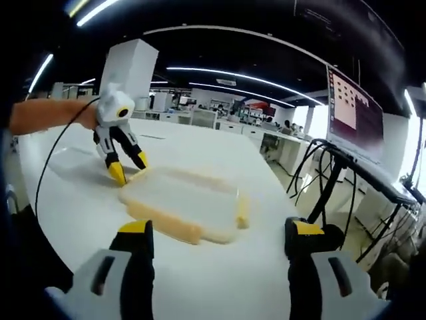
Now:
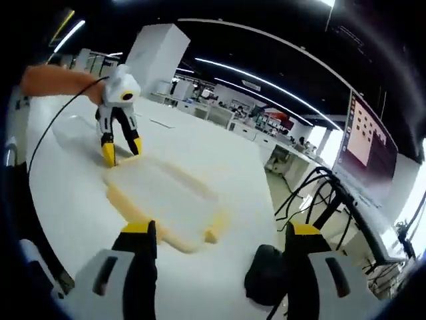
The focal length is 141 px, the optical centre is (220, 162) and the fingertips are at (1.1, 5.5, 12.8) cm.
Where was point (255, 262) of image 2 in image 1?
[287, 233]
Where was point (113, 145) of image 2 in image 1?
[120, 163]
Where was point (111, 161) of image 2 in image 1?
[121, 180]
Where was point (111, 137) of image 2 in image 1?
[116, 155]
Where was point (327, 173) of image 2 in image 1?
[322, 143]
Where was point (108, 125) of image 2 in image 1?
[109, 145]
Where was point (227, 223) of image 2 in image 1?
[251, 208]
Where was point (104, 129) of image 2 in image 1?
[106, 149]
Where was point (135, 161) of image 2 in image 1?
[144, 174]
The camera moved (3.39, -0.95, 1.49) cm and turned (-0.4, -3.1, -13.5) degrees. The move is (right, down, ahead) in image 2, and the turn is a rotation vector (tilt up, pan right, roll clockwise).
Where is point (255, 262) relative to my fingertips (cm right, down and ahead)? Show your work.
In image 1: (287, 233)
Lens distortion: too large to triangulate
Depth by eye ≈ 15.4 cm
Right of the camera ≈ 4.7 cm
Down from the camera ≈ 13.7 cm
From the fingertips = (right, down, depth) - fingertips = (4.7, 13.7, 15.4) - (1.1, 5.5, 12.8) = (3.6, 8.2, 2.6) cm
Between the fingers? no
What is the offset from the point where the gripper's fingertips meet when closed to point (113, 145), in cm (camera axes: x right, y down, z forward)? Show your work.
In image 1: (120, 163)
Lens distortion: too large to triangulate
Depth by eye ≈ 20.4 cm
Right of the camera ≈ -20.0 cm
Down from the camera ≈ -3.2 cm
From the fingertips = (right, down, depth) - fingertips = (-20.0, -3.2, 20.4) - (1.1, 5.5, 12.8) = (-21.1, -8.7, 7.6) cm
Between the fingers? no
